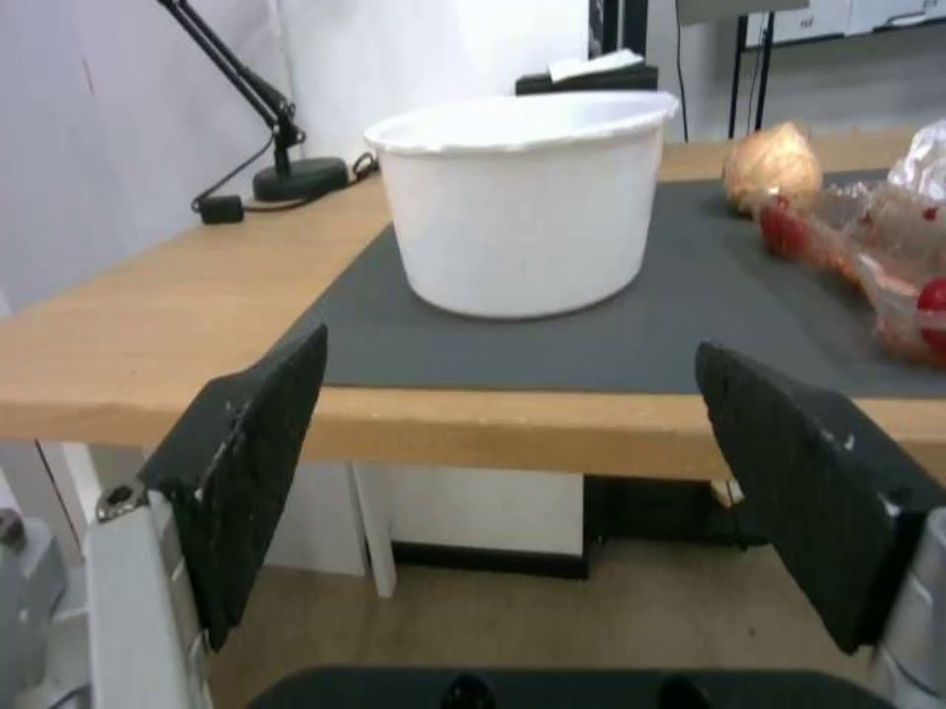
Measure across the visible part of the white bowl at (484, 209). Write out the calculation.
Actual size ~ 17.6 cm
Endpoints: (393, 215), (651, 198)
Size in the image = sqrt((651 - 393)**2 + (215 - 198)**2) = 259 px
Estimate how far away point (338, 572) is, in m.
1.235
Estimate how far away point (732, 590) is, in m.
1.097
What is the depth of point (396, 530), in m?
1.216
